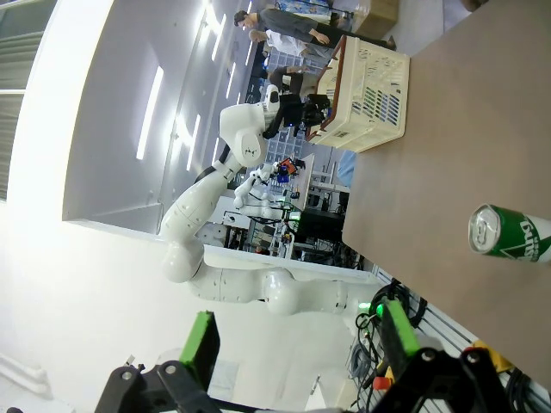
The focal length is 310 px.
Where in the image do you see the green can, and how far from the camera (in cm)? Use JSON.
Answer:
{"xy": [510, 235], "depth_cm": 24.4}

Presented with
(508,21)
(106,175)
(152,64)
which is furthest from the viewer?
(152,64)

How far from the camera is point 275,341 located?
1.971 meters

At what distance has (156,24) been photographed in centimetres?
251.2

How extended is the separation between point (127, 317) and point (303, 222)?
1739 mm

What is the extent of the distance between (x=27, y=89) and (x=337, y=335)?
2846 mm

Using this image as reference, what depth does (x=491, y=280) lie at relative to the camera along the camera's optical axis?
0.363 meters

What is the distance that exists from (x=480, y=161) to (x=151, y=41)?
309.1cm

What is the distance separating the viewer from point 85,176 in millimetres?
2025

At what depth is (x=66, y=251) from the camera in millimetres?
1798

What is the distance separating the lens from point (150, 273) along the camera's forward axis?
1.854m

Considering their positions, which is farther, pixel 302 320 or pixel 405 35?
pixel 405 35

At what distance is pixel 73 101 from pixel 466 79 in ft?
7.153

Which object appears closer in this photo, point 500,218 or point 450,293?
point 500,218

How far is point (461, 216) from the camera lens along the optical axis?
1.523 ft

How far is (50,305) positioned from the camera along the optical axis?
1832 millimetres

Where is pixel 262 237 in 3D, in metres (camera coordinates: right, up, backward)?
(-0.202, -0.284, -3.660)

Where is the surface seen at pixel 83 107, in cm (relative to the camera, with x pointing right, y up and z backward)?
(-135.8, 73.2, -178.0)
